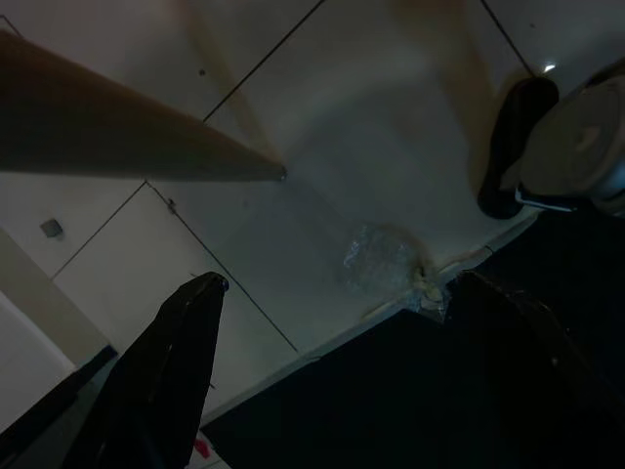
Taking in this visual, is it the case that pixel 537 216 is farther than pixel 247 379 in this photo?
No

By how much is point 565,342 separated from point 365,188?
0.556 m

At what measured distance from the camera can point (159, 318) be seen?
0.264 feet

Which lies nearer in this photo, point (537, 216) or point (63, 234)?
point (537, 216)

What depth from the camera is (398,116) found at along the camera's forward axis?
22.97 inches

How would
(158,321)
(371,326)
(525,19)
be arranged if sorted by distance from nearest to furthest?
(158,321) → (525,19) → (371,326)

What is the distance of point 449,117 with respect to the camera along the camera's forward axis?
0.571m

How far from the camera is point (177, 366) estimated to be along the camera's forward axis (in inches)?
2.94

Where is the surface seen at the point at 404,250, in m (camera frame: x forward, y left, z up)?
(0.637, -0.141, -0.027)

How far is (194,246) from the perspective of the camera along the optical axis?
0.736 metres

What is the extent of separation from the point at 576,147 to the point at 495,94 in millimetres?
308

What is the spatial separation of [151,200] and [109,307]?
0.281 meters

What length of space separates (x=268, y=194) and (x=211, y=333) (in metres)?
0.576

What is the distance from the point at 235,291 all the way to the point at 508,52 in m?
0.581

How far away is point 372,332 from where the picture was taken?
69.7 cm

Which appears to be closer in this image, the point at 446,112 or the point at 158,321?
the point at 158,321

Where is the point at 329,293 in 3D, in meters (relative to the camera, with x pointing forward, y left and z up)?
(0.693, -0.022, -0.105)

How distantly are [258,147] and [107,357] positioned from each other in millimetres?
599

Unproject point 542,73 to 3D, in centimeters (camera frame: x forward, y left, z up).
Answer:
(52.8, -30.2, 21.4)

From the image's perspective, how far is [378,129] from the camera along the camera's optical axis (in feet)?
1.948

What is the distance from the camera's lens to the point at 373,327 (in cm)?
69.4

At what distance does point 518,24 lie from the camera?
518 mm

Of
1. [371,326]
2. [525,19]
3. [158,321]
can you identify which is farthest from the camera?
[371,326]
